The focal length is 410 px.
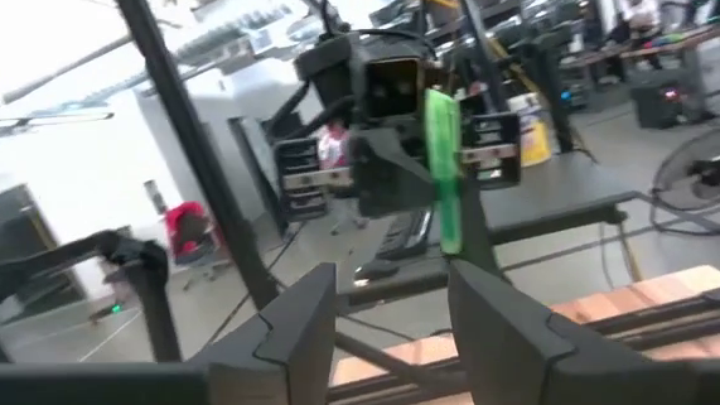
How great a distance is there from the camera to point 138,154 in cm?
528.4

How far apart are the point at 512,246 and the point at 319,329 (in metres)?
3.32

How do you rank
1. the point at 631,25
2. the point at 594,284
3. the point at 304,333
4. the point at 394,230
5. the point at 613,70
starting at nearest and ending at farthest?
the point at 304,333 < the point at 394,230 < the point at 594,284 < the point at 631,25 < the point at 613,70

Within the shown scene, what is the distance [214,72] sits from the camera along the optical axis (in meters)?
5.55

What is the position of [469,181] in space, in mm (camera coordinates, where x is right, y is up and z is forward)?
(85, 16, 317)

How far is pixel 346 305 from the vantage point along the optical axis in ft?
3.66

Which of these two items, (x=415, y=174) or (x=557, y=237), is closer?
(x=415, y=174)

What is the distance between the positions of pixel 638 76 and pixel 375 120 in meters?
5.89

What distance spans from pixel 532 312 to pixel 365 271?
106.1 centimetres

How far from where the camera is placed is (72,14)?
4387 millimetres

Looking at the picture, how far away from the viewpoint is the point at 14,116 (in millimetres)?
4633

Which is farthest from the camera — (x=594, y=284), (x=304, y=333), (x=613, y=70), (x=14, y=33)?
(x=613, y=70)

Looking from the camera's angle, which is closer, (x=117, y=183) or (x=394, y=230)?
(x=394, y=230)

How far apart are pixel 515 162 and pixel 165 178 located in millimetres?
5806

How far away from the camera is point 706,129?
4.04m

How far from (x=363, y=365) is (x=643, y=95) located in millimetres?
5318

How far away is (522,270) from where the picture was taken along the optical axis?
9.080ft

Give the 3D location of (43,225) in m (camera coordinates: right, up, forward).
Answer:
(-3.813, -0.274, 4.820)

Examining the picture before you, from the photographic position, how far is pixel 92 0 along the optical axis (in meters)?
4.45

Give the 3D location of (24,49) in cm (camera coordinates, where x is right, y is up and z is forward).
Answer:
(-356.9, 162.3, 428.3)

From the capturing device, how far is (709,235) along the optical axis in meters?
2.40

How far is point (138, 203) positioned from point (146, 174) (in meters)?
0.40

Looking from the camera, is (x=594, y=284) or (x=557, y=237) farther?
(x=557, y=237)
